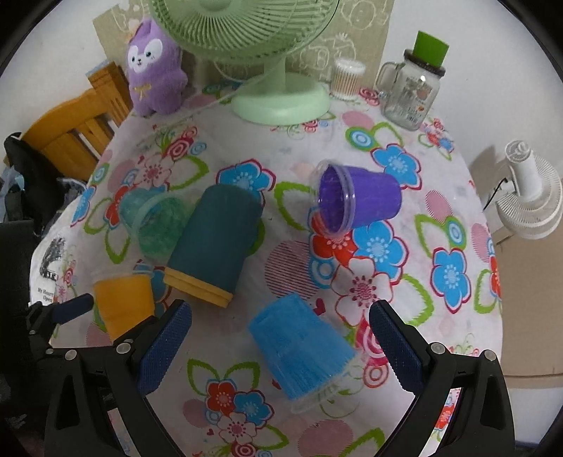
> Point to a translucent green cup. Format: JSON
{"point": [155, 221]}
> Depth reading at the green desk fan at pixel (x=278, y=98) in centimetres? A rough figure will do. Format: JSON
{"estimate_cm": 30}
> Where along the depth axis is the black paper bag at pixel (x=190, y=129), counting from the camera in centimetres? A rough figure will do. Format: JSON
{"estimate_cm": null}
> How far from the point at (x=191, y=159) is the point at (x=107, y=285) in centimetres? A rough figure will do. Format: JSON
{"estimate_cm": 21}
